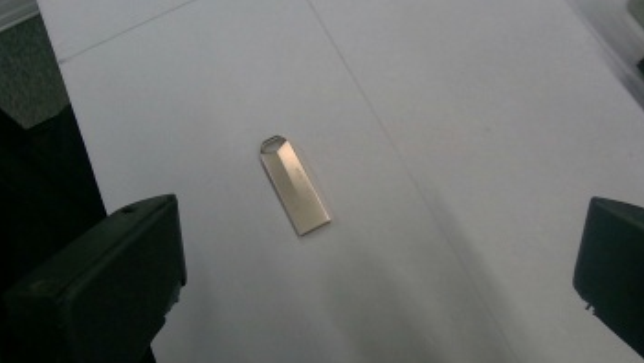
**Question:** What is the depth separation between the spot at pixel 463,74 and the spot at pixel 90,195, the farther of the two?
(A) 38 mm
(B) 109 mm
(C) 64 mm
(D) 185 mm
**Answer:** C

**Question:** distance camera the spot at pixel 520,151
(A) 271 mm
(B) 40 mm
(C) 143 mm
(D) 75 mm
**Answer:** C

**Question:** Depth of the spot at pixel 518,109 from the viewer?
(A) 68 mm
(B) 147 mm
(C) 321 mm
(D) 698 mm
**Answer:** B

